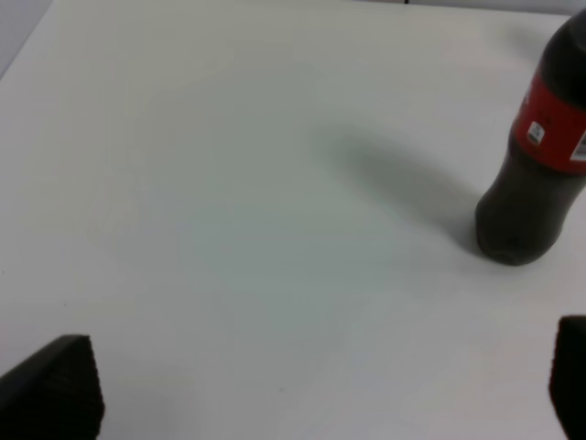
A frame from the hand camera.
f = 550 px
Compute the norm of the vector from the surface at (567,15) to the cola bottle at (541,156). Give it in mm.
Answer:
Roughly 388 mm.
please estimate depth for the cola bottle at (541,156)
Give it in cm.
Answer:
Roughly 31 cm.
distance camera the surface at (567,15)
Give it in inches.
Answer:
Roughly 24 in.
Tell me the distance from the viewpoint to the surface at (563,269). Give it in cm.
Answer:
Roughly 40 cm.
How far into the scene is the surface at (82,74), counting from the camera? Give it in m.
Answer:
Roughly 0.52 m.
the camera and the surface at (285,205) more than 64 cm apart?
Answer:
No.
